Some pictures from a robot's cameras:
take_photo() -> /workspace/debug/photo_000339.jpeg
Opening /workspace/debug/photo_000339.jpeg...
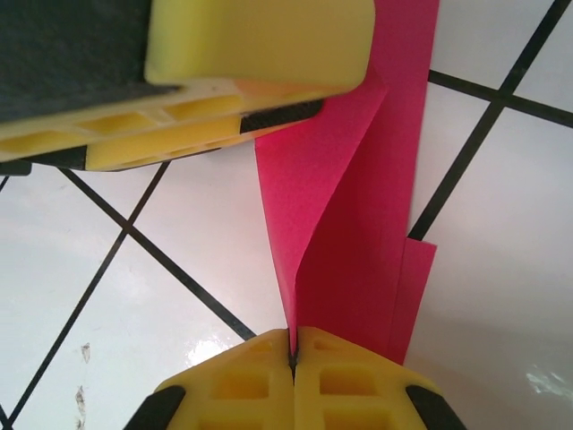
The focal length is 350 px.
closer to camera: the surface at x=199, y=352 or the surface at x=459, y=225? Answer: The nearer one is the surface at x=459, y=225.
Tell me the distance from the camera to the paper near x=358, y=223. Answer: 10.5 centimetres or so.
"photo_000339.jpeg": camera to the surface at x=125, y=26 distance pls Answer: Around 3.0 centimetres.
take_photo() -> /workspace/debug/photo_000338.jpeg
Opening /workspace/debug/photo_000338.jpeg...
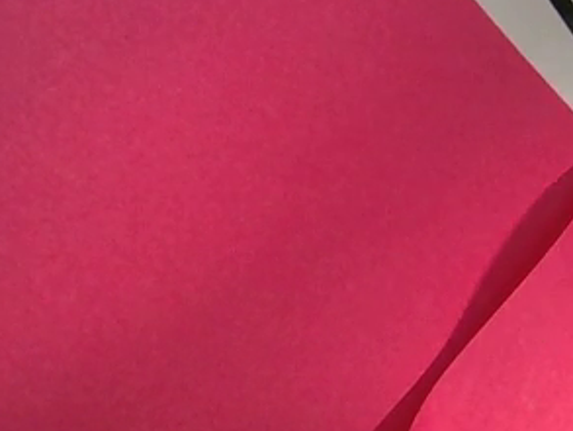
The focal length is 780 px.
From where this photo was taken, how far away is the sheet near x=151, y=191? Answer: Somewhere near 9.8 centimetres.
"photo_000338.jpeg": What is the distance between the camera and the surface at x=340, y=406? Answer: Roughly 9.5 centimetres from the viewpoint.
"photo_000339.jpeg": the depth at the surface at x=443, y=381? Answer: About 9.0 centimetres from the camera.
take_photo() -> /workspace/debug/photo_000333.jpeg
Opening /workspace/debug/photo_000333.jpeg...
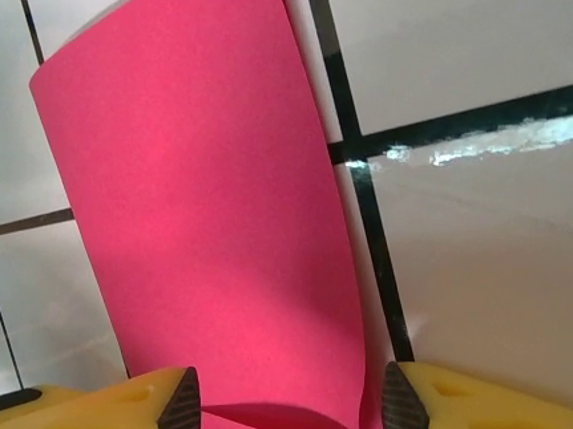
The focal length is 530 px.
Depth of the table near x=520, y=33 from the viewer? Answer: The camera is 7.0 centimetres from the table near x=520, y=33.
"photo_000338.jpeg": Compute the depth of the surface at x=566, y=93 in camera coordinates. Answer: Roughly 11.9 centimetres from the viewpoint.
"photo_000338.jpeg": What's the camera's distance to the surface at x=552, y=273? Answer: It's about 10.7 centimetres away.
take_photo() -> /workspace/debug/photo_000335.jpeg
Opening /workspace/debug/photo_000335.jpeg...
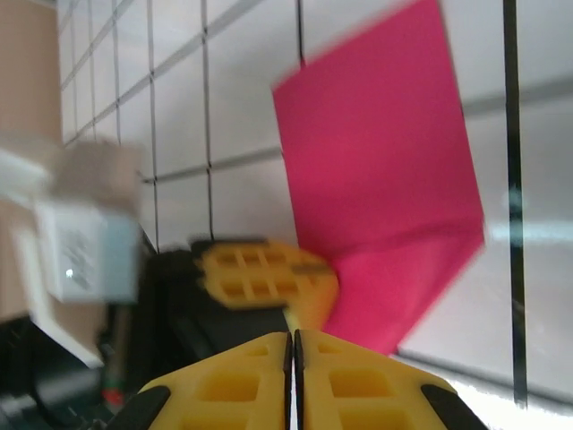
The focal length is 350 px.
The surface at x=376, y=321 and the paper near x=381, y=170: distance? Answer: I'd say 6.9 centimetres.
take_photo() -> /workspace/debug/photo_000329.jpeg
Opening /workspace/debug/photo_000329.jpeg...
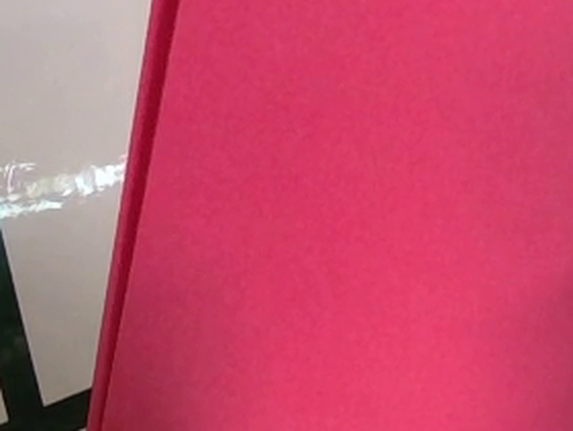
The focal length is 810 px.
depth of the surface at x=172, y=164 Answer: Maybe 9.0 centimetres.
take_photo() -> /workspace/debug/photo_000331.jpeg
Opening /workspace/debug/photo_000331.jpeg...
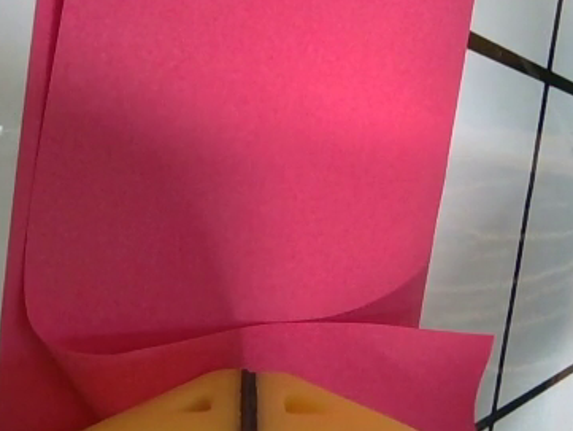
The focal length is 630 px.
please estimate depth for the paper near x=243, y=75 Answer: I'd estimate 8.8 centimetres.
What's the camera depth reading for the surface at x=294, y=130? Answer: It's 9.9 centimetres away.
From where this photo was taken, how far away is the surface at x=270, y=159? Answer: Somewhere near 9.6 centimetres.
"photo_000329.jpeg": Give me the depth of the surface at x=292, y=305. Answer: Looks like 10.2 centimetres.
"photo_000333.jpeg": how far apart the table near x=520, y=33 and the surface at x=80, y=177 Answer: The distance is about 12.4 centimetres.
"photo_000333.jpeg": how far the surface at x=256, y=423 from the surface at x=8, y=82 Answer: 13.3 centimetres or so.
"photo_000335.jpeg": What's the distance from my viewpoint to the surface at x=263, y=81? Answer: Depth: 21.6 centimetres.
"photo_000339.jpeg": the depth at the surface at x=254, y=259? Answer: Approximately 12.0 centimetres.
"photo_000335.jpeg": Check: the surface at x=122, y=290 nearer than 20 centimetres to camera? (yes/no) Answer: Yes
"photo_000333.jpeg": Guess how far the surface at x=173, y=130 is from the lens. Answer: Approximately 12.0 centimetres.
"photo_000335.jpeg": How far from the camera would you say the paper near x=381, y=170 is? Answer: Its depth is about 15.8 centimetres.
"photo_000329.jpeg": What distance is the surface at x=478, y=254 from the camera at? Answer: It's roughly 12.8 centimetres from the lens.
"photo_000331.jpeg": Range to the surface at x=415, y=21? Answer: Close to 12.0 centimetres.
